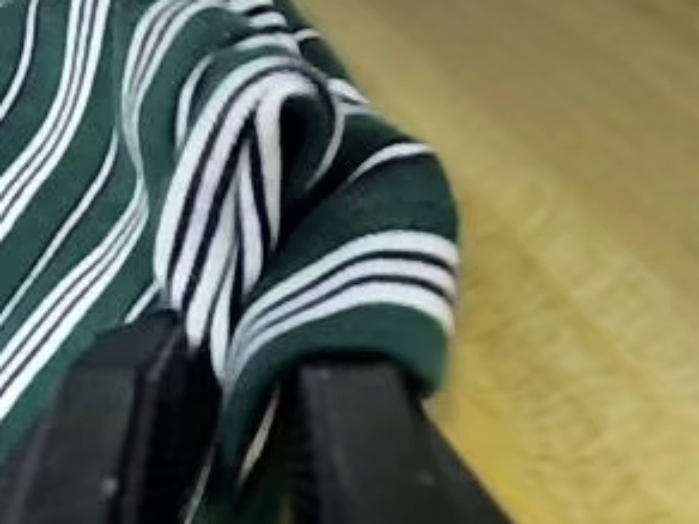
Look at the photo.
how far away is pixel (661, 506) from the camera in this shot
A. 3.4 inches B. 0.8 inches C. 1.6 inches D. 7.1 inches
A. 3.4 inches
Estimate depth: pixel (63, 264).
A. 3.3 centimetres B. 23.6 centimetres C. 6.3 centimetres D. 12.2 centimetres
D. 12.2 centimetres
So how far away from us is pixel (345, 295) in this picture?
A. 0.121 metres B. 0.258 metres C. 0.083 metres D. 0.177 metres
C. 0.083 metres
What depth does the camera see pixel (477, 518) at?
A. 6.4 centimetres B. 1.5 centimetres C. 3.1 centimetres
A. 6.4 centimetres
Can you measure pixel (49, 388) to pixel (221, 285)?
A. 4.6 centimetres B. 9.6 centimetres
A. 4.6 centimetres
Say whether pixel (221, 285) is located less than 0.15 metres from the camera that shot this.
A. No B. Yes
B. Yes
